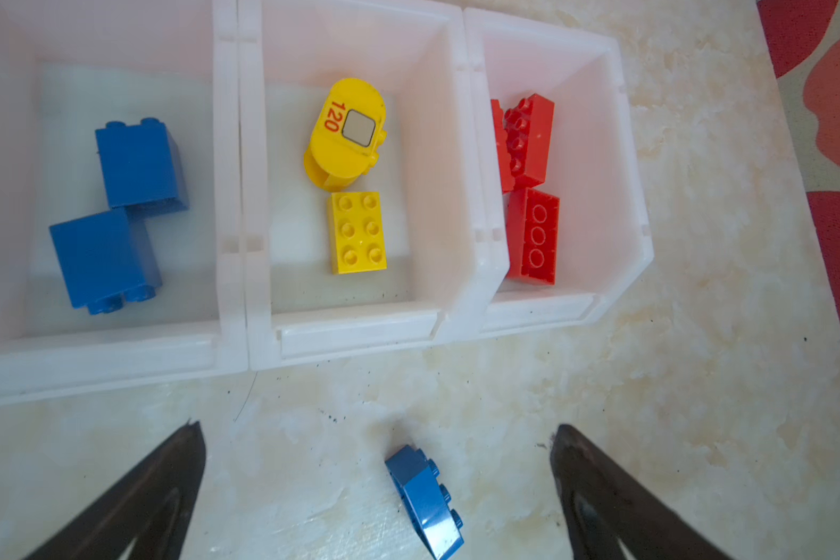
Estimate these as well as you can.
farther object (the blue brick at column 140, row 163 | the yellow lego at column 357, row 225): The yellow lego
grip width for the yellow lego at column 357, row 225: 3.3 cm
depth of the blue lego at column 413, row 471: 21.0 cm
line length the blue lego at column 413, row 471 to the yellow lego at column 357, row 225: 14.1 cm
